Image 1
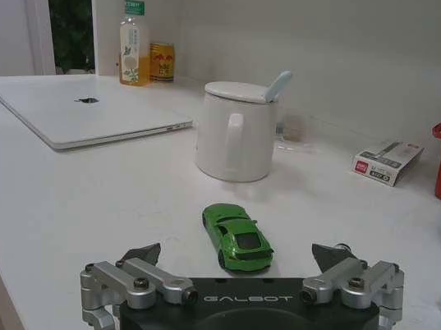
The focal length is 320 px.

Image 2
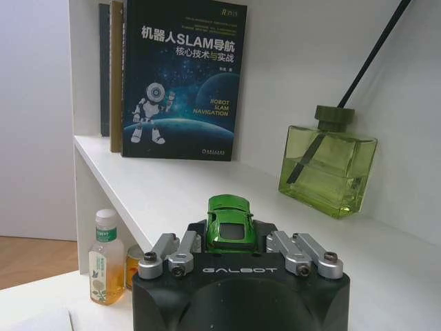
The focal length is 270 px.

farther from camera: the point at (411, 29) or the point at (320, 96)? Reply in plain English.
That would be the point at (320, 96).
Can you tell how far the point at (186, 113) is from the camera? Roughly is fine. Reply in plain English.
The camera is 18 inches from the point at (186, 113).
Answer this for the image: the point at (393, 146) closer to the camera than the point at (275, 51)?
yes
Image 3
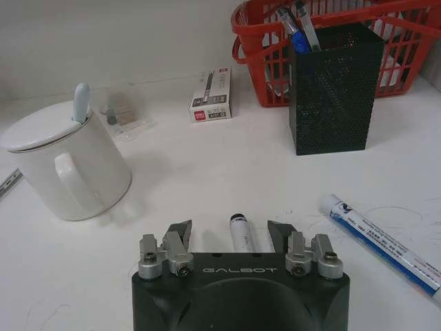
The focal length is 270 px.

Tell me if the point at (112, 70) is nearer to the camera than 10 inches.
no
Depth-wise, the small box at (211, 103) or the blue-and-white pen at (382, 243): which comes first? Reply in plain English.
The blue-and-white pen.
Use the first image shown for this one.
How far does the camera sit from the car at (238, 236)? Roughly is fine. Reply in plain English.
Somewhere near 9 inches.
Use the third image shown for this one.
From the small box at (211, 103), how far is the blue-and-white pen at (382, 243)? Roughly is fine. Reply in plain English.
Roughly 11 inches in a straight line.
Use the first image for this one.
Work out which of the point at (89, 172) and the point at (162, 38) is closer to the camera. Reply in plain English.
Pretty sure it's the point at (89, 172).
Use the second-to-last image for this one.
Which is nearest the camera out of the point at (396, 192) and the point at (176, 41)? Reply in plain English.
the point at (396, 192)
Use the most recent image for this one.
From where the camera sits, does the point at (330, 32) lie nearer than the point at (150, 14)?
yes
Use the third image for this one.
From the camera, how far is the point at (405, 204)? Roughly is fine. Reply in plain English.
9 inches.
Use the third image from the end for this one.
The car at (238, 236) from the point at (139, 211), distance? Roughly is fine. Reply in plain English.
My estimate is 4 inches.
